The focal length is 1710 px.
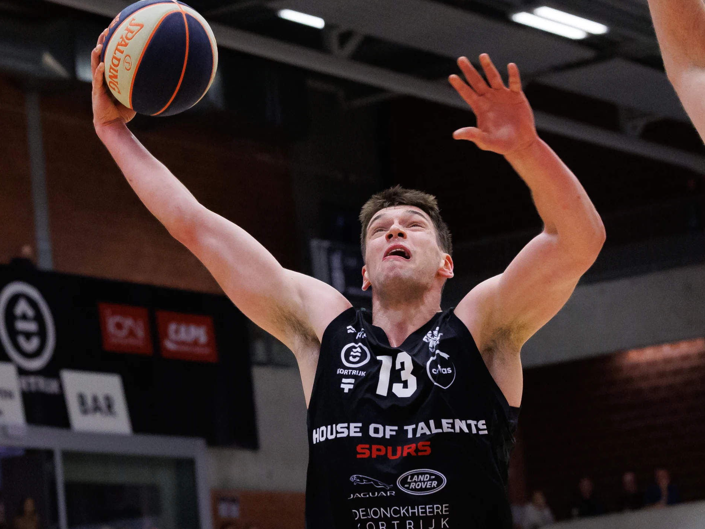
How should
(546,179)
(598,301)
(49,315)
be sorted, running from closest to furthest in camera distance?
1. (546,179)
2. (49,315)
3. (598,301)

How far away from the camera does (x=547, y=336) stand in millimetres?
28762

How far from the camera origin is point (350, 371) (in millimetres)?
5397

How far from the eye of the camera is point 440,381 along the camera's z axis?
533 cm

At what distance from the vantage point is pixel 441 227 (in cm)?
585

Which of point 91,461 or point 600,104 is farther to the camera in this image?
point 600,104

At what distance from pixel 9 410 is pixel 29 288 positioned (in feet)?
5.67

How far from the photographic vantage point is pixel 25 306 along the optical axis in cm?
2276

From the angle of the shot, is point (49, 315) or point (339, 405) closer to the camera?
point (339, 405)

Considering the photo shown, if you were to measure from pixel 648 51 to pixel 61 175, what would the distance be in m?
8.82

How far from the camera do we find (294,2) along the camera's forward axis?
21.0 meters

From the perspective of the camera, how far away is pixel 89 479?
23983mm

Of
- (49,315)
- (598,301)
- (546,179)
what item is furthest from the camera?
(598,301)

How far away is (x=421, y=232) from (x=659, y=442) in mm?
24895

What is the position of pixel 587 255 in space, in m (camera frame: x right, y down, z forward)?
(0.71, -0.03, 5.23)

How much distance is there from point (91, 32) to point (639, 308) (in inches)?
410

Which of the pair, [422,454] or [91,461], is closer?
[422,454]

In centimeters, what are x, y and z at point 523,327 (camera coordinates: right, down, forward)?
(54, 20, 546)

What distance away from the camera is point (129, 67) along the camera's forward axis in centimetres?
611

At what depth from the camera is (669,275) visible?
27914 millimetres

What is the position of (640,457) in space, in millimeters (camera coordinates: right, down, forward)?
(4976, 3346, 29989)

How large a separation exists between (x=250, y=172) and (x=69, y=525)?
7.59m

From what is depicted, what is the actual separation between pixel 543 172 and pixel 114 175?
72.3 ft
